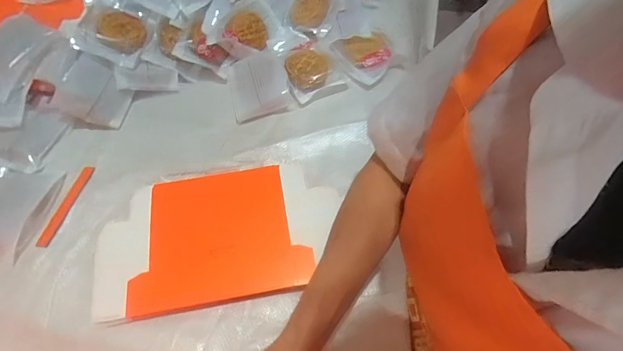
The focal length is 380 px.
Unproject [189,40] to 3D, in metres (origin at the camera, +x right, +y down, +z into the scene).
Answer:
(-0.188, -0.207, 0.589)

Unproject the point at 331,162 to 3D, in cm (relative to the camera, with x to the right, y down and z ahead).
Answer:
(2.8, -1.8, 53.5)

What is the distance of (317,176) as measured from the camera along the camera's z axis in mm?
525

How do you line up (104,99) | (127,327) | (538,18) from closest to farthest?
(538,18) → (127,327) → (104,99)

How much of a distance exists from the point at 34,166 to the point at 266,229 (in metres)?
0.335

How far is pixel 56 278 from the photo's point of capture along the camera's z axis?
44.9 cm

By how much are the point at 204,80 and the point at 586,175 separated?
545 mm

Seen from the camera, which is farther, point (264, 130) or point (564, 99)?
point (264, 130)

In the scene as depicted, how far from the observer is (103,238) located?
1.559 feet

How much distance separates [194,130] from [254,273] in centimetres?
23.4

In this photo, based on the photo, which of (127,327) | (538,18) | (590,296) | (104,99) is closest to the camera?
(590,296)

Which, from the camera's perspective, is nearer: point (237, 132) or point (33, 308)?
point (33, 308)

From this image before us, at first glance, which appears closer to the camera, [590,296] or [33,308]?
[590,296]

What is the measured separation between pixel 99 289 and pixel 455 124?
1.375 ft

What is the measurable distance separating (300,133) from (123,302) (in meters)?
0.307

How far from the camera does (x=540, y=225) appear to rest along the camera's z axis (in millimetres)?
184

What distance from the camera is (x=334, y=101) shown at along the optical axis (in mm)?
589

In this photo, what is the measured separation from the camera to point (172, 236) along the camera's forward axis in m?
0.454

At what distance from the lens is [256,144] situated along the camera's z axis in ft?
1.812

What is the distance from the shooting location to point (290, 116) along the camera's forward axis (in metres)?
0.574

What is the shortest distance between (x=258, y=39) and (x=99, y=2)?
0.262 meters

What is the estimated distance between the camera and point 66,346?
412 millimetres

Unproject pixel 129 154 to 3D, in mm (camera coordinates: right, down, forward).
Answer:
(-256, -30, 536)
